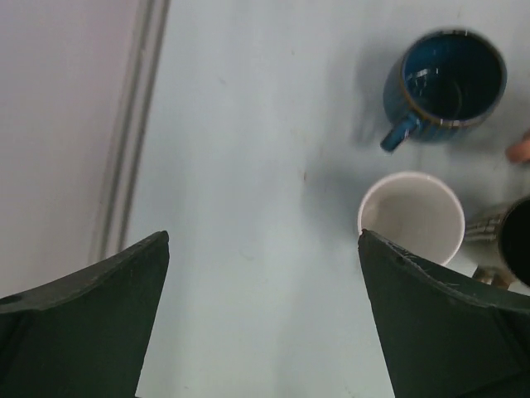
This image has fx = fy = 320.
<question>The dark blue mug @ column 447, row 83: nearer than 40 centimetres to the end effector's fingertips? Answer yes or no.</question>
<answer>yes</answer>
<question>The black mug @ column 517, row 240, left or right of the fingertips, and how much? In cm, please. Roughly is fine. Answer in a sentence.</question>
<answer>I need to move sideways to line up with the black mug @ column 517, row 240, and the move is 18 centimetres right.</answer>
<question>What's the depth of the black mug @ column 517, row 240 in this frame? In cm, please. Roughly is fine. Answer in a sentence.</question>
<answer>From the lens, the black mug @ column 517, row 240 is about 22 centimetres away.</answer>
